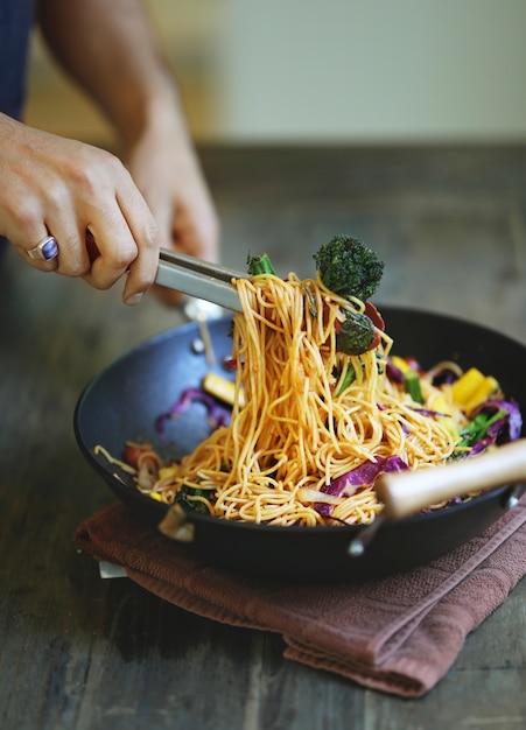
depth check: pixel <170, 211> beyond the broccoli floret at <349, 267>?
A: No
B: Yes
B: Yes
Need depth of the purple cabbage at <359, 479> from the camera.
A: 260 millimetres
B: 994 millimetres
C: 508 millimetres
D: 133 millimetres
B: 994 millimetres
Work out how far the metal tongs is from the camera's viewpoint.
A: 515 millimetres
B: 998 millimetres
B: 998 millimetres
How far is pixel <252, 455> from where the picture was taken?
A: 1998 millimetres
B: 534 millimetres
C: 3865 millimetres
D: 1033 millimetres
D: 1033 millimetres
